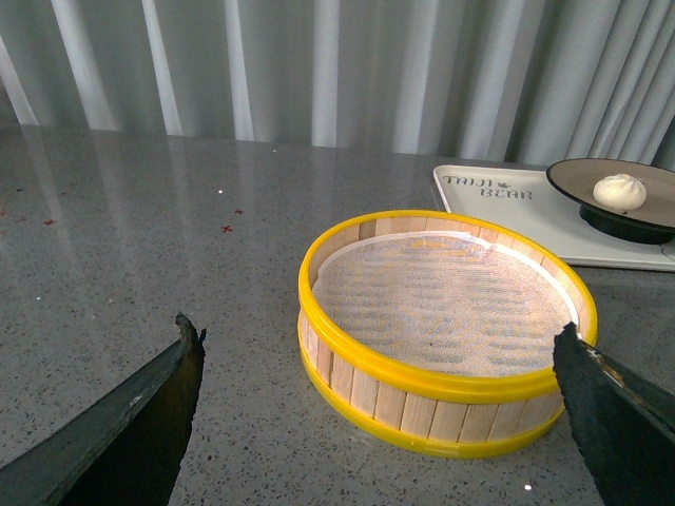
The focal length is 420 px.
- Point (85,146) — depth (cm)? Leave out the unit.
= 74
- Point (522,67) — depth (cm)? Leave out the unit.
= 66
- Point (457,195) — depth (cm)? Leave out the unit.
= 63
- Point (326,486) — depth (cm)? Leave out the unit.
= 25
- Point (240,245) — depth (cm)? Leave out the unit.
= 47
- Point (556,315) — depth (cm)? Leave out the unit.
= 33
